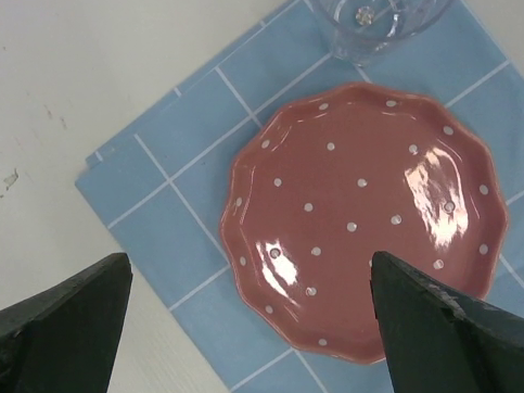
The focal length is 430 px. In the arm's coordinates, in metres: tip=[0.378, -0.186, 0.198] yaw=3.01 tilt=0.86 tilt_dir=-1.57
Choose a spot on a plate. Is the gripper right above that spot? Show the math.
Plate: at (362, 168)
Where the gripper would land: (286, 226)
Gap right in the image ≈ 0.056 m
Gap up in the image ≈ 0.042 m
Image right, in the arm's axes = (cos(yaw), sin(yaw)) = (cos(3.01), sin(3.01)) = (-0.991, 0.131)
Image up, in the arm's axes = (-sin(yaw), cos(yaw)) = (-0.131, -0.991)
Move = gap right · image right + gap up · image up = 0.056 · (-0.991, 0.131) + 0.042 · (-0.131, -0.991) = (-0.061, -0.034) m
New position = tip + move = (0.378, -0.186) + (-0.061, -0.034) = (0.317, -0.220) m
Length of the move = √((-0.061)² + (-0.034)²) = 0.070 m
Lined up (within 0.02 m)? 0.070 ≥ 0.02, so no
